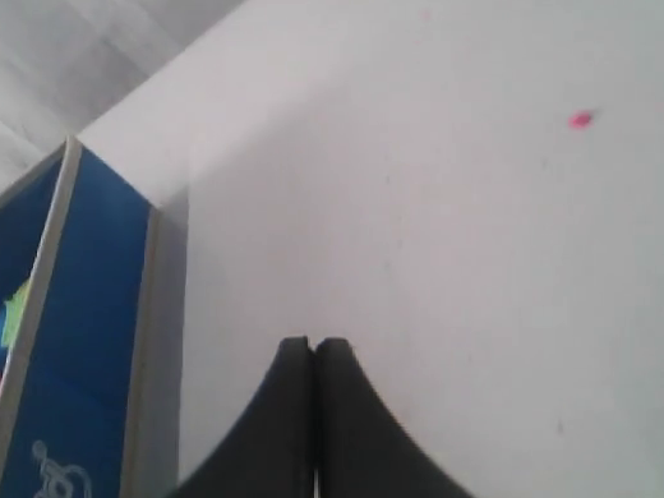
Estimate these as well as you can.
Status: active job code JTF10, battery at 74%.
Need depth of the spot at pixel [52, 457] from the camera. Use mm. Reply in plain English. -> Close to 321 millimeters.
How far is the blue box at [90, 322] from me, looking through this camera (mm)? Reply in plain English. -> Close to 397 millimeters.
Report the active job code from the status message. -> The active job code is JTF10.
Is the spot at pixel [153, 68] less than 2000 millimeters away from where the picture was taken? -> yes
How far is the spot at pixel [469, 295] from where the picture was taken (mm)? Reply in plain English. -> Approximately 293 millimeters.
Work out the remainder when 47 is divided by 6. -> The remainder is 5.
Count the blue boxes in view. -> One
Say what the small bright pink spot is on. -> The white surface
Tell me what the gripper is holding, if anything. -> Nothing
